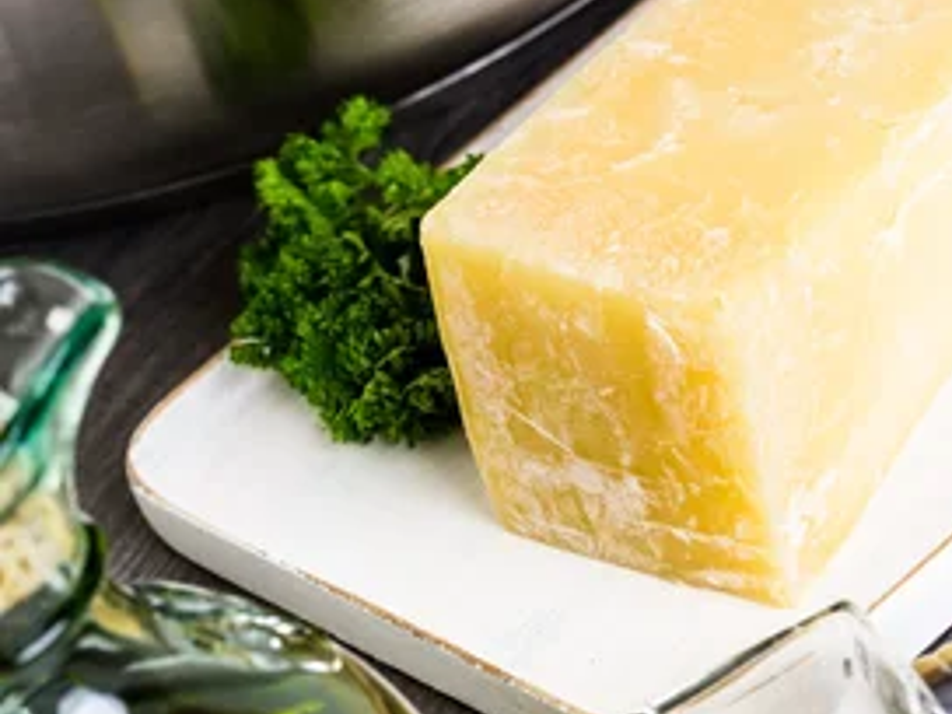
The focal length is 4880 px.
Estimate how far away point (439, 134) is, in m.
0.752
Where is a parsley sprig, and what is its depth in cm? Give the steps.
Pixel: (348, 281)
Opposite edges: (330, 120), (365, 439)
Apparent span = √((365 − 330)² + (439 − 120)²) = 321 px
Real span ≈ 4.5 cm
Distance = focal length × real span ÷ apparent span = 4880 × 4.5 ÷ 321 = 68.4 cm
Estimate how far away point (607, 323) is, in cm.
62.7
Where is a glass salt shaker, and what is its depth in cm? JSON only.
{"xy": [890, 694], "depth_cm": 57.6}
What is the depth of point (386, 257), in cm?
68.7
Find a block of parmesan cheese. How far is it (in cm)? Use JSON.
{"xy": [852, 124], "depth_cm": 64.4}
